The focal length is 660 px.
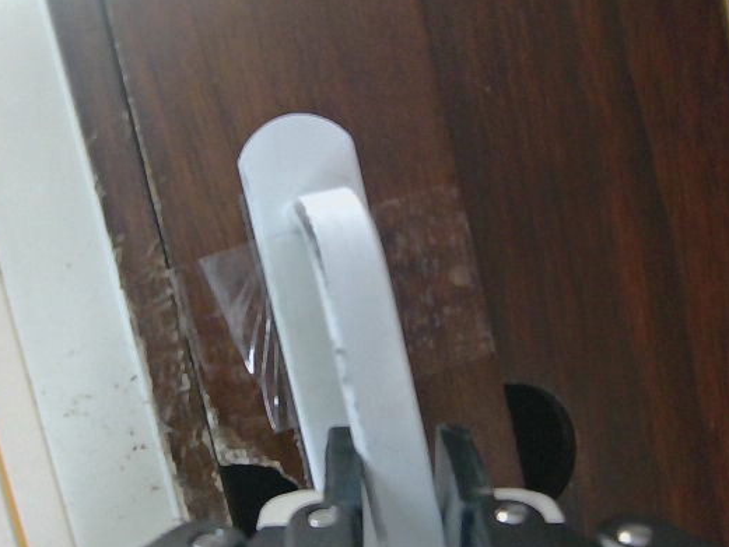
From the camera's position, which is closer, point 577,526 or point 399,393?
point 399,393

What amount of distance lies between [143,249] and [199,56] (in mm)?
52

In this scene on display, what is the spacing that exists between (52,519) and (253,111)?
11.8cm

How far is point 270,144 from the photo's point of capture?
0.16m

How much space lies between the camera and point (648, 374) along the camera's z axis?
19.6 centimetres

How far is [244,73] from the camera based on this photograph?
172mm

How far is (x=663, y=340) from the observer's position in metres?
0.20

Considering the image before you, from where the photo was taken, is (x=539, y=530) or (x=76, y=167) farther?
(x=76, y=167)

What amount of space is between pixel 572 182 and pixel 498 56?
42 millimetres

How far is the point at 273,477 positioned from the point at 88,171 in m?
0.09

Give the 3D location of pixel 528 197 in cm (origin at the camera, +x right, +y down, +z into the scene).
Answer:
(4.7, -2.2, 18.9)

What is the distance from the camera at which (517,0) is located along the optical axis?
190 millimetres

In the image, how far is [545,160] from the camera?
19.1 cm

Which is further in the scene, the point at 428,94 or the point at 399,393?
the point at 428,94

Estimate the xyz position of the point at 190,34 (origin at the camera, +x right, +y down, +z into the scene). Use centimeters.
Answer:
(-4.5, -6.1, 16.9)

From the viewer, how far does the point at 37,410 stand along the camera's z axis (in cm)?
16.4

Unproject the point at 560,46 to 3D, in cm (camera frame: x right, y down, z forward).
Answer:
(5.7, -6.6, 19.2)

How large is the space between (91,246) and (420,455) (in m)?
0.10

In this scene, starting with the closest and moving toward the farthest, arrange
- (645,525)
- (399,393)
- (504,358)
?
(645,525), (399,393), (504,358)

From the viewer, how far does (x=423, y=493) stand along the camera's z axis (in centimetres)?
13.7

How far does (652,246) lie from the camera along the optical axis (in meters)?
0.20

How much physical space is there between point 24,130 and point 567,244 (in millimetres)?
150

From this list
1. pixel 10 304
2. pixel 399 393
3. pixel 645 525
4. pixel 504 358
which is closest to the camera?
pixel 645 525
